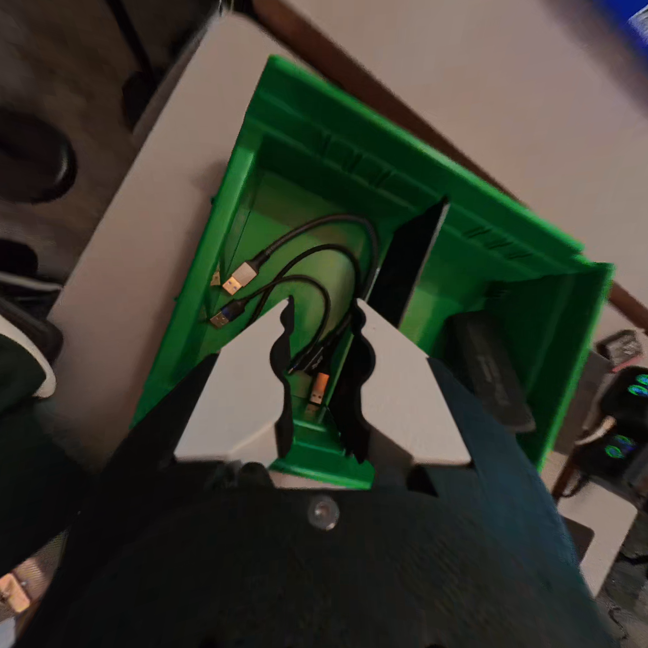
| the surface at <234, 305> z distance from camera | 23.2 centimeters |
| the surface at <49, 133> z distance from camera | 74.4 centimeters |
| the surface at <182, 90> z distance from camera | 21.9 centimeters |
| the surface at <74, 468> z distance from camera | 19.3 centimeters |
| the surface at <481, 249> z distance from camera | 24.2 centimeters |
